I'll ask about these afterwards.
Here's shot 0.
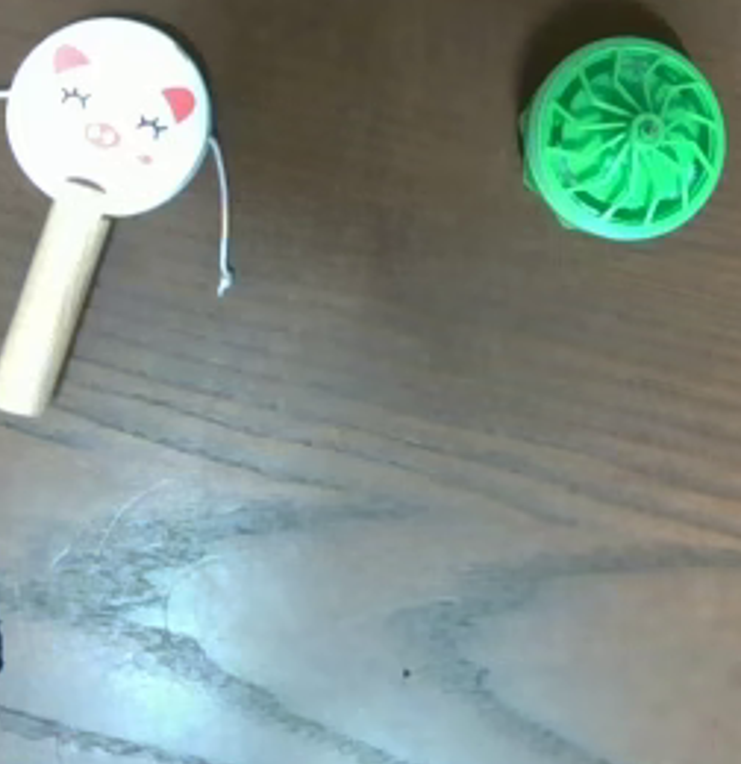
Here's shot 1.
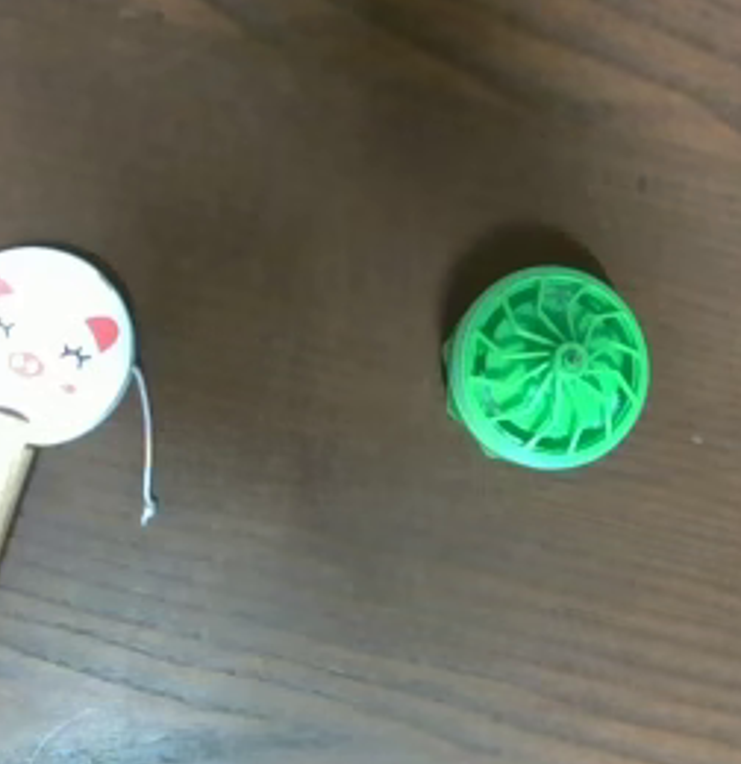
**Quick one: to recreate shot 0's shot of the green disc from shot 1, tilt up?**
No.

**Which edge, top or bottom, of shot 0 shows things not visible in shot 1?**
Bottom.

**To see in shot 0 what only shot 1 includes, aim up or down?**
Up.

